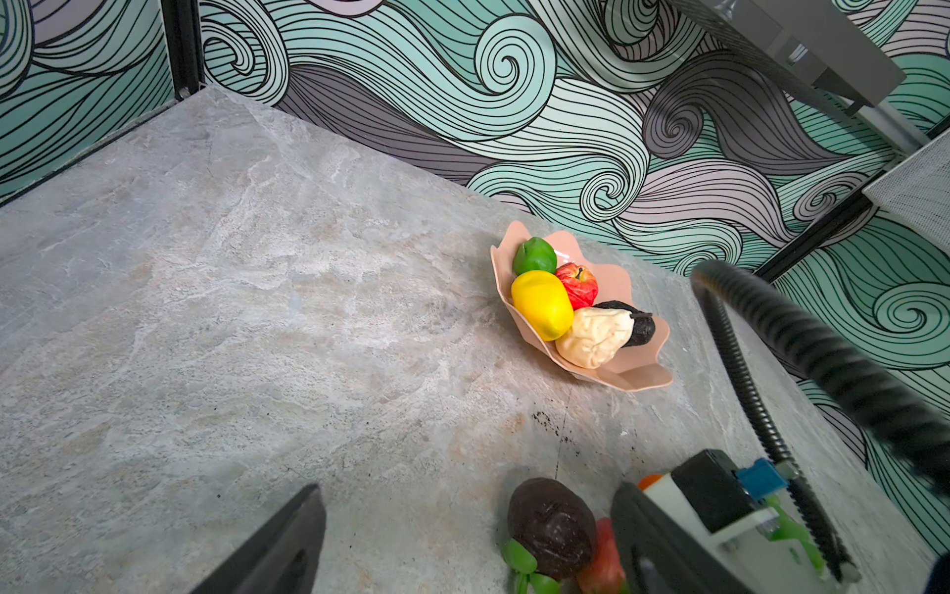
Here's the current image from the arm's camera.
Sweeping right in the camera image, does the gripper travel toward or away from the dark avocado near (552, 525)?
toward

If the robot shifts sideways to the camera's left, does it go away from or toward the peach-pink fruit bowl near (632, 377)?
away from

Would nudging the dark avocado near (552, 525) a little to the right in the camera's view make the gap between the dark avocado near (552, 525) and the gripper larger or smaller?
larger

